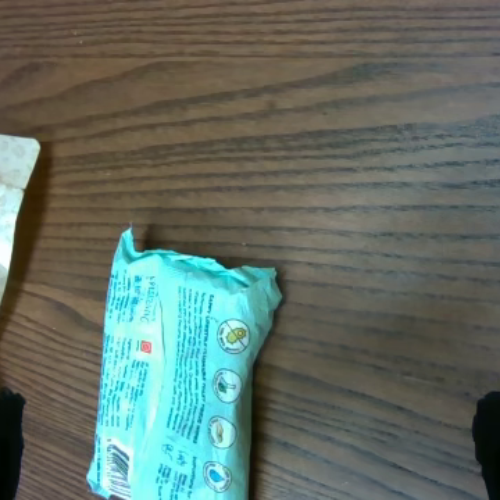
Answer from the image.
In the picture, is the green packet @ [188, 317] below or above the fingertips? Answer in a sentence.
The green packet @ [188, 317] appears above the fingertips in the picture.
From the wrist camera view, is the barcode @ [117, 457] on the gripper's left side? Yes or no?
Yes
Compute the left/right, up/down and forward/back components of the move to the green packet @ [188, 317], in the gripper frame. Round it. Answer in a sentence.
The gripper should go 3 centimeters left, 3 centimeters down and 8 centimeters forward.
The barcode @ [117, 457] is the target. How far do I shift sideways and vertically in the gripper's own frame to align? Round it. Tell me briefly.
The gripper should go 6 centimeters left and 9 centimeters down.
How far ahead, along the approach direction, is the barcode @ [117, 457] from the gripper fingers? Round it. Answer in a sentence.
The remaining forward travel before the fingers are even with the barcode @ [117, 457] is 7 centimeters.
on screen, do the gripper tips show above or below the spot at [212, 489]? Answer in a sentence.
The gripper tips appear above the spot at [212, 489] in the picture.
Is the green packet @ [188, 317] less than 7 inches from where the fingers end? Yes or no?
Yes
